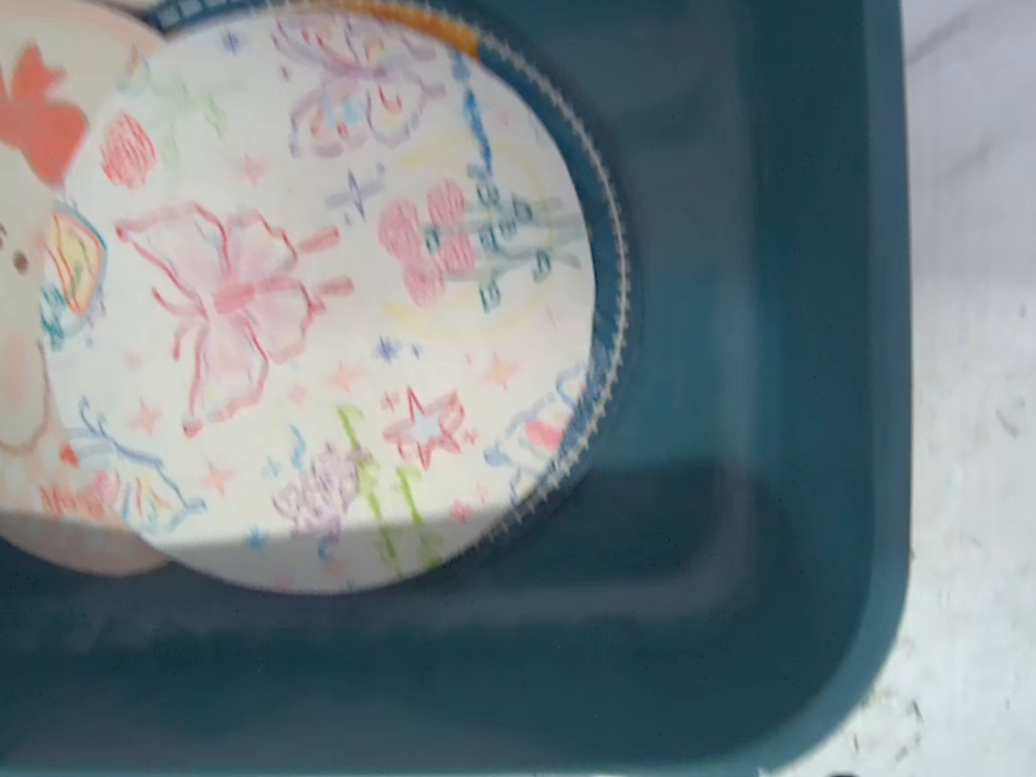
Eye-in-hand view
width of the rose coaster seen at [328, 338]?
The estimated width of the rose coaster seen at [328, 338] is 16.2 cm.
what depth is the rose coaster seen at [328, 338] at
The distance from the camera to the rose coaster seen at [328, 338] is 20.2 cm.
